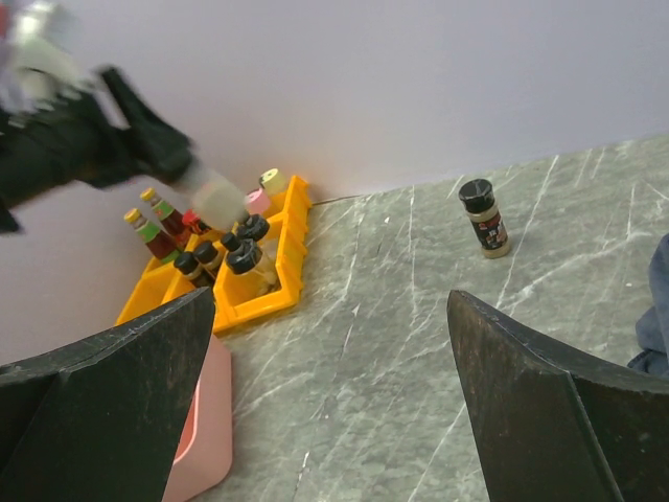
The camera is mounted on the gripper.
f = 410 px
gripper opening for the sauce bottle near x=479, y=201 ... 35 millimeters.
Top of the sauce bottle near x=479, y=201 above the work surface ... 105 millimeters.
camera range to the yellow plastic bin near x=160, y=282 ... 843 millimeters.
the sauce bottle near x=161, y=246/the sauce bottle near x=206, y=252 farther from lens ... The sauce bottle near x=161, y=246.
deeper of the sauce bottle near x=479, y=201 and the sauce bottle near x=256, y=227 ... The sauce bottle near x=256, y=227.
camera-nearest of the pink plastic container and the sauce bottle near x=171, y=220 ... The pink plastic container.
